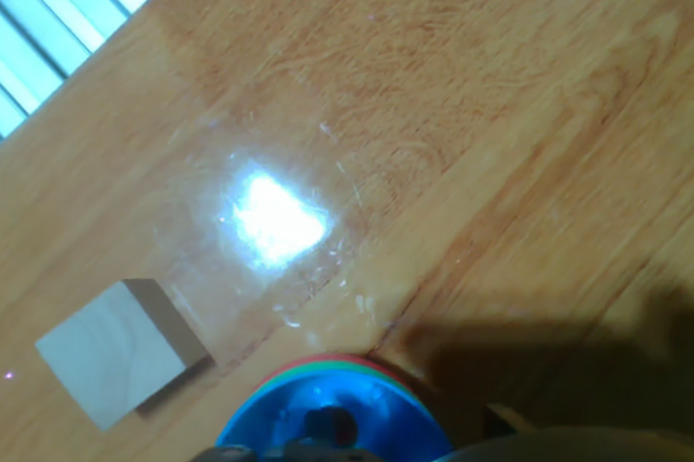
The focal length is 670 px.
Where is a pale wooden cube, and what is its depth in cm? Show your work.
Position in the image: (121, 347)
Opposite edges: (88, 304), (153, 392)
Size in the image = sqrt((153 - 88)^2 + (392 - 304)^2) = 109 px
True size: about 4.7 cm
Depth = focal length * true size / size in the image = 670 * 4.7 / 109 = 28.9 cm
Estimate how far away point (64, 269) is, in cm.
34.6
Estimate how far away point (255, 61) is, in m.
0.34
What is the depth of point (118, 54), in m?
0.35
